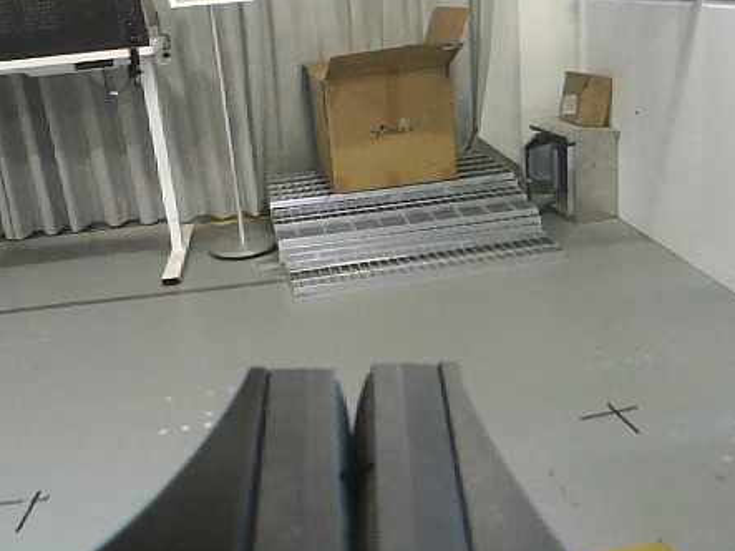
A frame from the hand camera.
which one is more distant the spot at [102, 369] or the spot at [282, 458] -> Probably the spot at [102, 369].
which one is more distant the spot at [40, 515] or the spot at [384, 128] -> Probably the spot at [384, 128].
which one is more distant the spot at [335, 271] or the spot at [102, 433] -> Probably the spot at [335, 271].
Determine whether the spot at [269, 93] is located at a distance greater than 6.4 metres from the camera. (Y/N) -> N
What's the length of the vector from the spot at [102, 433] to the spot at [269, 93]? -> ~1.95 metres
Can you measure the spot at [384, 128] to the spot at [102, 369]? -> Straight line: 1.35 metres.
